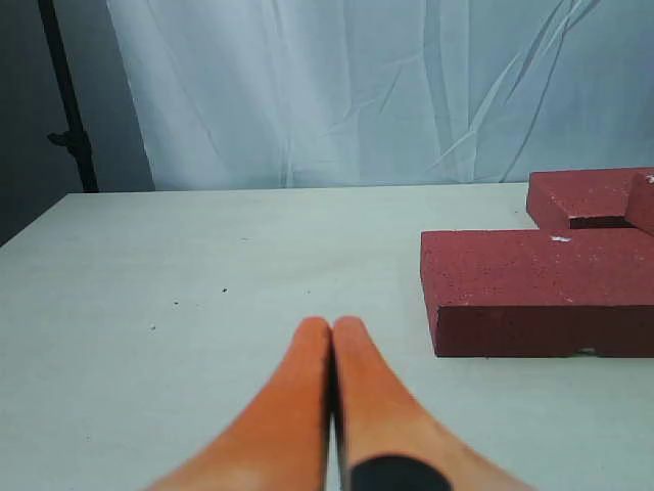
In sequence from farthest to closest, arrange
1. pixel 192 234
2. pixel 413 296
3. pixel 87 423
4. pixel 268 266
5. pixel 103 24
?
pixel 103 24, pixel 192 234, pixel 268 266, pixel 413 296, pixel 87 423

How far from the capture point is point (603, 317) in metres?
0.371

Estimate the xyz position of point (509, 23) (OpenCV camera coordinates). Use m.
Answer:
(0.236, -0.255, 0.649)

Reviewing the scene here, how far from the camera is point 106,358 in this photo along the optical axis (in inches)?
16.34

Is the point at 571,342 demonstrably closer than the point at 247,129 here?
Yes

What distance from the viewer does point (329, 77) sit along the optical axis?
69.3cm

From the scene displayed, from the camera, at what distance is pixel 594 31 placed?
2.124 ft

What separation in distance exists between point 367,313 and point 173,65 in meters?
0.463

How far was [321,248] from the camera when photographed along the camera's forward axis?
557 mm

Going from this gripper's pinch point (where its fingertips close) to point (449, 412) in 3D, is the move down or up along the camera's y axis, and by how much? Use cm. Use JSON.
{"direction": "down", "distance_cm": 9.9}

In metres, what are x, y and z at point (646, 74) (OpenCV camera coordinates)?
(0.422, -0.194, 0.667)

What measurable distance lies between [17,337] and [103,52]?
427mm

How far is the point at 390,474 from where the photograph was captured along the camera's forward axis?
61mm

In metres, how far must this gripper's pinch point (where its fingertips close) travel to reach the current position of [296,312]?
0.342

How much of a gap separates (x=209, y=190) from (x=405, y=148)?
1.009 ft

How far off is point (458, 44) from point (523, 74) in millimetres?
98

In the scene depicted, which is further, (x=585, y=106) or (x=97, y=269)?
(x=585, y=106)

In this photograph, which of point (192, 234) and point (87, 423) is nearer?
point (87, 423)

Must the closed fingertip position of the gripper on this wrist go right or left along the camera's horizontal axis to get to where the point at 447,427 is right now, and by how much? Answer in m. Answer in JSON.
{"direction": "right", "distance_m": 0.080}

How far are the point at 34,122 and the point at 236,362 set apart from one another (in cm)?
58.6

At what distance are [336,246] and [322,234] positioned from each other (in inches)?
1.29

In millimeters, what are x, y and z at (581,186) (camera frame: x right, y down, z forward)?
(279, -39, 551)

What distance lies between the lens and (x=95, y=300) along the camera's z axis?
49.1 cm

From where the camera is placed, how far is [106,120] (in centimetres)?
75.3

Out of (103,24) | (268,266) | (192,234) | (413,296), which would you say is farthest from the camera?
(103,24)

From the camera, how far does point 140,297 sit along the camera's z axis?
49.2cm

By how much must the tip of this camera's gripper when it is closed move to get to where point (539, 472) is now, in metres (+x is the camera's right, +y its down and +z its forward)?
(0.128, 0.119, 0.187)
